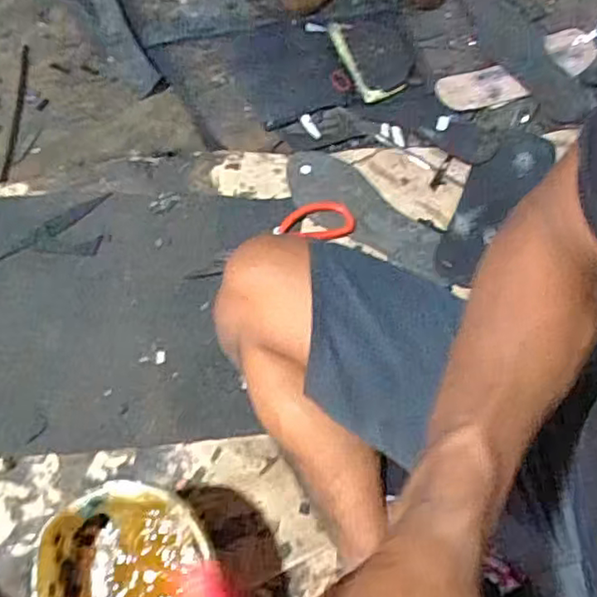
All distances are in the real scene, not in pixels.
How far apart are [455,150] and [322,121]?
179 millimetres

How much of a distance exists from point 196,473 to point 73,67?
57.6cm

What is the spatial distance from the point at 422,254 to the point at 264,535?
1.129 feet

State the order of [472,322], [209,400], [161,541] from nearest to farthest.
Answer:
[472,322], [161,541], [209,400]

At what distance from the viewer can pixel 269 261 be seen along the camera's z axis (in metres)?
0.541

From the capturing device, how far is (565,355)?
1.164ft

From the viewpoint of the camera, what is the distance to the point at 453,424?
1.075ft

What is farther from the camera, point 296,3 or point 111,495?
point 296,3

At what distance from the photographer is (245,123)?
804 mm

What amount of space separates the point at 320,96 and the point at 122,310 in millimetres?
379

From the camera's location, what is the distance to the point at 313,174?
2.471ft

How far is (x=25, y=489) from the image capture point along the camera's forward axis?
61.6cm

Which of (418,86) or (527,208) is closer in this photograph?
(527,208)

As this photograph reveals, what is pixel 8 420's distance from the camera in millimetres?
638

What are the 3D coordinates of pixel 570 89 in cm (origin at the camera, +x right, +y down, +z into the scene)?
(38.2, -29.3, 82.5)

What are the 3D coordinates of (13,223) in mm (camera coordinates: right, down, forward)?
(-325, -87, 719)

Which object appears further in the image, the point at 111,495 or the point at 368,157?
the point at 368,157

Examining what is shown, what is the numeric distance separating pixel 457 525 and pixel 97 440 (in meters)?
0.444

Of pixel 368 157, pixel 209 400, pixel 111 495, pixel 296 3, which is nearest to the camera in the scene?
pixel 111 495

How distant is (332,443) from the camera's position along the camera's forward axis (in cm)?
53.1

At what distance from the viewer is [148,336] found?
67.6 centimetres

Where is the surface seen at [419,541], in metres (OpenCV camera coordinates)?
(0.056, 0.111, 0.289)

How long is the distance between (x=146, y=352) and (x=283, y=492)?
8.06 inches
